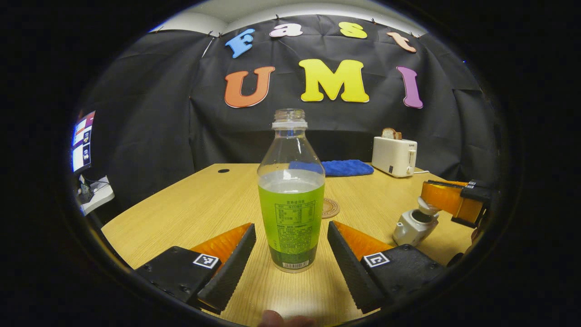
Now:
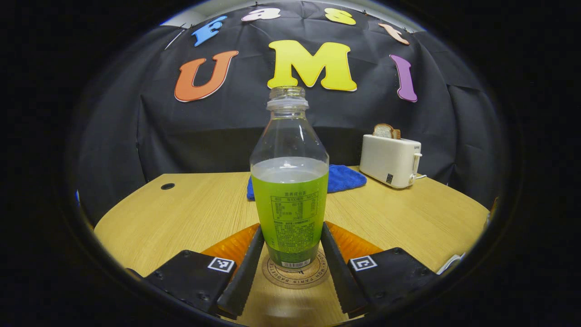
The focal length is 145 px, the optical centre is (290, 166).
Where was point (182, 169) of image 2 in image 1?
[231, 160]
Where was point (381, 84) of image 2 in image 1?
[390, 94]
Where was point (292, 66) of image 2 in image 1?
[318, 83]
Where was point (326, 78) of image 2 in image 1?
[345, 92]
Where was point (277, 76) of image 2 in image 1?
[307, 91]
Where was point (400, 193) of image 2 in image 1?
[400, 181]
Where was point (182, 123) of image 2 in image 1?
[234, 125]
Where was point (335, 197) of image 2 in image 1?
[349, 180]
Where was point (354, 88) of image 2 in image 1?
[367, 99]
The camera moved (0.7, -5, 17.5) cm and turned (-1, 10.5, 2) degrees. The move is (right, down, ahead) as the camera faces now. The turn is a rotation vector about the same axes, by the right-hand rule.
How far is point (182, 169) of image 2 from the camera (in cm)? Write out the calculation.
Match in image 1: (231, 160)
Lens distortion: too large to triangulate
Estimated depth: about 48.2 cm
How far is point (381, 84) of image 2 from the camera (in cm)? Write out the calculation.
Match in image 1: (390, 94)
Lens distortion: too large to triangulate
Estimated depth: about 45.1 cm
